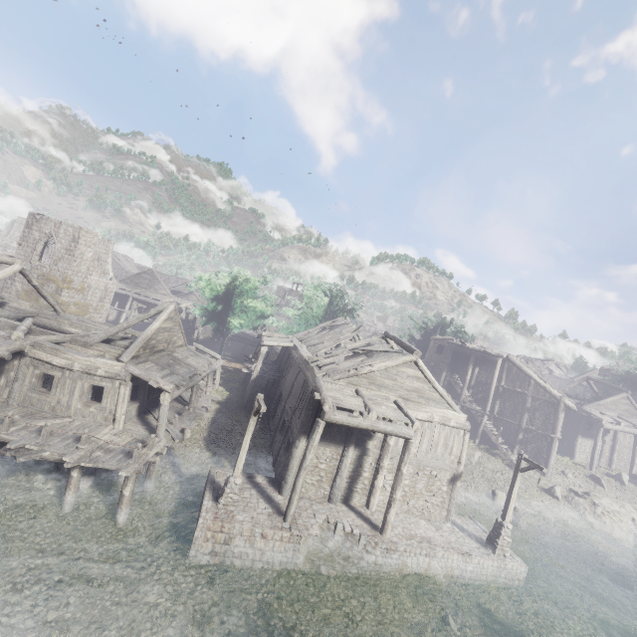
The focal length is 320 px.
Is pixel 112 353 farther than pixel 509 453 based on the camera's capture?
No

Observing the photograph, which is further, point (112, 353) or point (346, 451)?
point (112, 353)

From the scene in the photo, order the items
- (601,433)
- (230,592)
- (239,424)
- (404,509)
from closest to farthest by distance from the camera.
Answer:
(230,592) → (404,509) → (239,424) → (601,433)

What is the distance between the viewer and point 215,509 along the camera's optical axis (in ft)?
42.6

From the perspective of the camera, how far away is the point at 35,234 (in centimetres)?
2938

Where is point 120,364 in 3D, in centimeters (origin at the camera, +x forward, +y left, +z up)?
(1531, 950, -223)

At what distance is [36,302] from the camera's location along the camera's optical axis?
94.6 feet

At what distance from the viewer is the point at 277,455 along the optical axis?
17.9 metres

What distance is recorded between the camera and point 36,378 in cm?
1504

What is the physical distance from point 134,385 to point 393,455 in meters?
14.2

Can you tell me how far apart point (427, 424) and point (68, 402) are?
18.1 metres

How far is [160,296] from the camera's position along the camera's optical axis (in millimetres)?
43250

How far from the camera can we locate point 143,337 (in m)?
16.8

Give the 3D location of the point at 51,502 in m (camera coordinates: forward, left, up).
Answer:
(13.02, 10.93, -7.51)

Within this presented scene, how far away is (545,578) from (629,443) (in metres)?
28.1

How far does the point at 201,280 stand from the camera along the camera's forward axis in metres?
35.0

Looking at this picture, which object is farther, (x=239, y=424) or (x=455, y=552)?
(x=239, y=424)

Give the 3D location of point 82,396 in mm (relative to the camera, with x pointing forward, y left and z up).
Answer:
(15094, 11202, -3703)

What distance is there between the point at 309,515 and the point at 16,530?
430 inches

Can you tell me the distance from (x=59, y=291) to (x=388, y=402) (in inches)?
1199

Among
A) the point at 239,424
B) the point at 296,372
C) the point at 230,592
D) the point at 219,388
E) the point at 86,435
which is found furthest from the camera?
the point at 219,388

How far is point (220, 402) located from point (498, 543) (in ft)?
63.4

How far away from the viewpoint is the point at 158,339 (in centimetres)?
1872
